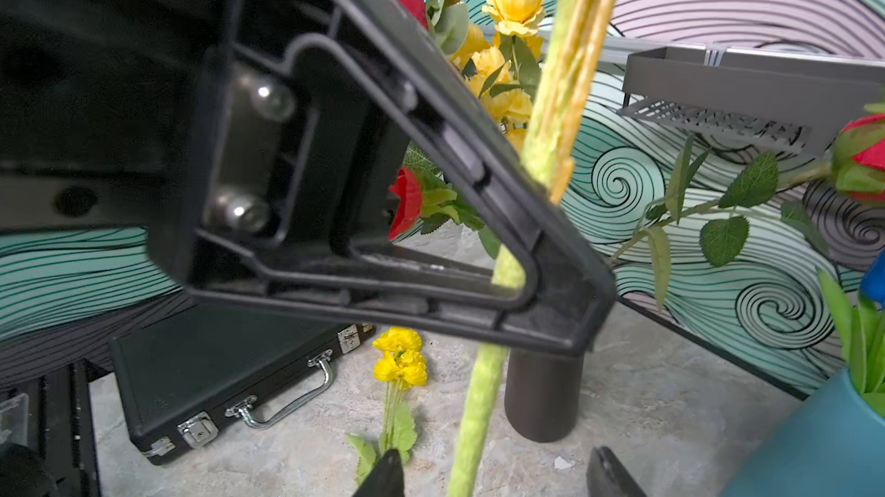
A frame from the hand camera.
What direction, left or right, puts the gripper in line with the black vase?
Right.
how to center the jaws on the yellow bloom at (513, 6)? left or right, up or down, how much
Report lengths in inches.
Right 0.7 inches, up 5.4 inches.
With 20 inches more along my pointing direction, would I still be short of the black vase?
No.
